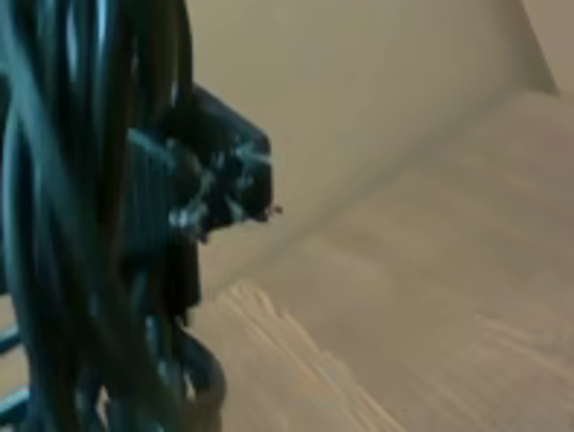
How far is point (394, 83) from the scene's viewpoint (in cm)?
111.8

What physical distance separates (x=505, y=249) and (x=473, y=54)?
30.9 centimetres

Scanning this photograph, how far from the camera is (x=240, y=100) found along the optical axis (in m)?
1.061

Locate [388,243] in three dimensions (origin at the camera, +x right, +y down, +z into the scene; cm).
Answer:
(9.7, 2.9, 101.5)

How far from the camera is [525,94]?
115.2 centimetres

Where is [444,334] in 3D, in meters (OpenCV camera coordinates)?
(0.126, 0.100, 0.845)

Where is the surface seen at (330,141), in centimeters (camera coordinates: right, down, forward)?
(4.3, -8.2, 110.8)

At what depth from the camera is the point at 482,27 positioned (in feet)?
3.722

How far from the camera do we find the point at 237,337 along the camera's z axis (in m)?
0.994

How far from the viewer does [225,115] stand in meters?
0.180

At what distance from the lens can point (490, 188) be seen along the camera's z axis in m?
1.011

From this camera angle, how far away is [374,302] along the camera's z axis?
0.936m

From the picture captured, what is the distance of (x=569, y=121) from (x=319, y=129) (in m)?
0.247

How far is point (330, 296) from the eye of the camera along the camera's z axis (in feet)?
3.205

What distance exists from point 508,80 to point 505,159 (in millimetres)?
148
